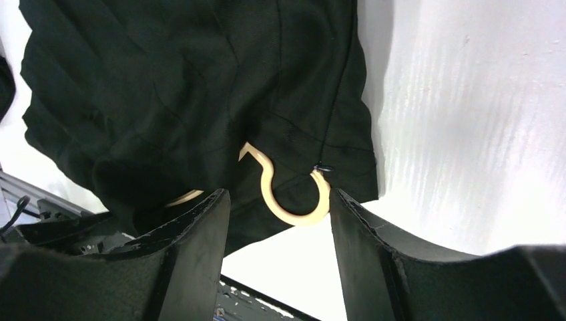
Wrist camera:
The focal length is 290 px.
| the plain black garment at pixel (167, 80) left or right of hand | Left |
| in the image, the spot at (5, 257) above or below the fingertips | Below |
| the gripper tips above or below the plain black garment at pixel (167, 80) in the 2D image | Below |
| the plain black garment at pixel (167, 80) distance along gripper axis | 13 cm |
